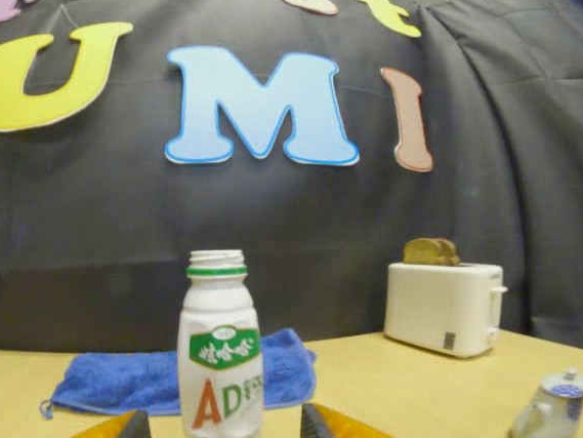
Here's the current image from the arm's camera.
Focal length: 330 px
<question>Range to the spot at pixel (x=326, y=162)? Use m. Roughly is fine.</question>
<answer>0.61 m</answer>
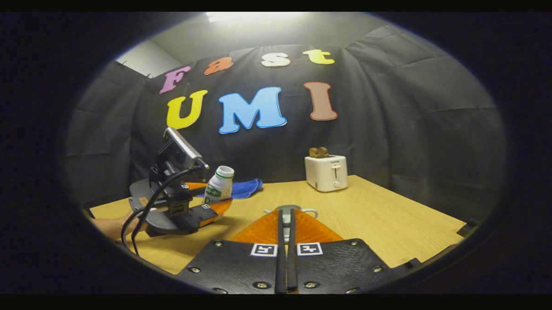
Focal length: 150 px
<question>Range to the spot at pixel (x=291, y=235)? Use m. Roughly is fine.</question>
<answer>0.09 m</answer>
